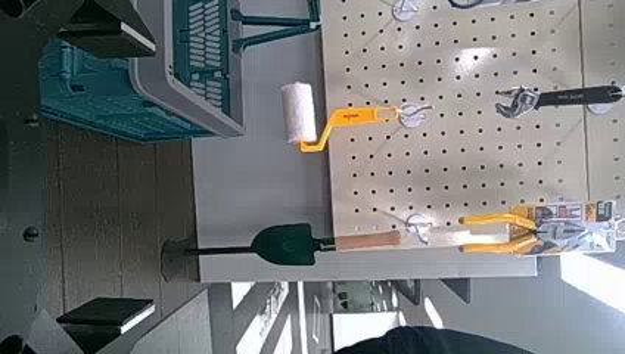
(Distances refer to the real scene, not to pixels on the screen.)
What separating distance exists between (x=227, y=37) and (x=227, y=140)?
0.648 ft

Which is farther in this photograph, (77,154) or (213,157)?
(213,157)

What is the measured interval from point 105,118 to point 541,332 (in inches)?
127.40

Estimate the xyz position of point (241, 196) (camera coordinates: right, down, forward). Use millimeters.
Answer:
(-133, 33, 584)

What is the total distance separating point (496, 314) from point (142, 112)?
2999mm

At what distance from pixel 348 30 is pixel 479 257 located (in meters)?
0.44

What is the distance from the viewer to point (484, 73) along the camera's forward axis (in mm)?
504

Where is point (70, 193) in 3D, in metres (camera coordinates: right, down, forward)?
(-0.250, 0.015, 0.325)

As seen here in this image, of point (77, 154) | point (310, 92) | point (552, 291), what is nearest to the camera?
point (77, 154)

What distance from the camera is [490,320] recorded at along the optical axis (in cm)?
255.2

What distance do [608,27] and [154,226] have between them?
75.0 cm

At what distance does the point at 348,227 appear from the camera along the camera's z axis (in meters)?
0.53

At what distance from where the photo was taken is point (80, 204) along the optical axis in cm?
33.7

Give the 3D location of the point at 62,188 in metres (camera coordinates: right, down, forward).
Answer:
(-0.250, 0.009, 0.315)

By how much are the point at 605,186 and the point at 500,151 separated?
0.17 m

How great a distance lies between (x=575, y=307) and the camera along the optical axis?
8.134 ft

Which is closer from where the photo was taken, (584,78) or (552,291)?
(584,78)

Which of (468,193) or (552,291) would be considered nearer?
(468,193)

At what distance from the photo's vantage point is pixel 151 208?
0.47 m

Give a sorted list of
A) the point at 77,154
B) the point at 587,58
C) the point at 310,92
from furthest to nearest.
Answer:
1. the point at 587,58
2. the point at 310,92
3. the point at 77,154

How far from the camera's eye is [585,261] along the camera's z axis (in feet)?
8.06

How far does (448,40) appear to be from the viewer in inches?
20.04

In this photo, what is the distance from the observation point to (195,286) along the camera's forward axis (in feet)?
1.94
